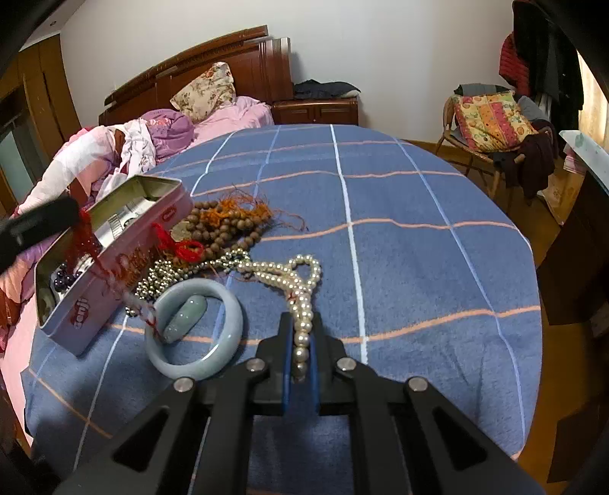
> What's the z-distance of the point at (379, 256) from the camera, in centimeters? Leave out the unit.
15.8
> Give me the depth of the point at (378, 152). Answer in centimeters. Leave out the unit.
26.4
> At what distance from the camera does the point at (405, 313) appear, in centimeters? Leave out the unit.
12.5
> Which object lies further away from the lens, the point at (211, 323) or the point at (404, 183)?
point at (404, 183)
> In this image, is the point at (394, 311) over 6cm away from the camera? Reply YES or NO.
YES
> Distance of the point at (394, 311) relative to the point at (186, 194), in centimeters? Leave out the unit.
20.2
